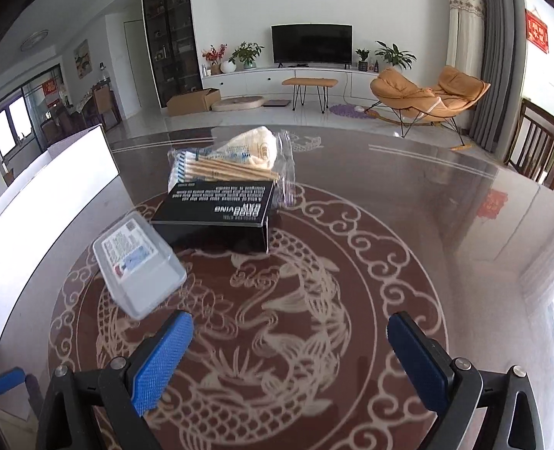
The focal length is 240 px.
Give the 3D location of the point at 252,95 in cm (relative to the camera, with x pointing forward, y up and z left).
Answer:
(254.0, 157.1, 30.9)

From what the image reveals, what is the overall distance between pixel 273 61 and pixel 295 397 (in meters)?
3.040

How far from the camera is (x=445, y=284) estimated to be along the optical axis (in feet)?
0.497

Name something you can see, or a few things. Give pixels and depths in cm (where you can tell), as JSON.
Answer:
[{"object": "black box", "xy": [215, 216], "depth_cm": 17.9}, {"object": "dark glass-topped table", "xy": [419, 220]}, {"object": "clear plastic case", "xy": [140, 264]}]

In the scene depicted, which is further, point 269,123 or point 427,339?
point 269,123

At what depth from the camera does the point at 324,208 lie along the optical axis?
228 mm

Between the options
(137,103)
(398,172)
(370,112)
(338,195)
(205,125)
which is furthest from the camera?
(137,103)

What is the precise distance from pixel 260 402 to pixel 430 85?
2.985 m

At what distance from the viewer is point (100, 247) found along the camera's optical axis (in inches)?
6.70

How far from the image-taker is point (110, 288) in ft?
0.450

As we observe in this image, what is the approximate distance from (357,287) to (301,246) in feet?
0.191

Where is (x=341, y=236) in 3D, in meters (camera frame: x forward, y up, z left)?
(0.200, -0.010, -0.056)

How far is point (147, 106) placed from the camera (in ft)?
12.281

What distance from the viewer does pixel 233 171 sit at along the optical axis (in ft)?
0.765

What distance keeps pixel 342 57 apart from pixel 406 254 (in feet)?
9.033

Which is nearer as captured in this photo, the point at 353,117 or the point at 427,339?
the point at 427,339

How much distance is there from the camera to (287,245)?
0.197 m

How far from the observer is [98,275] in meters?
0.188
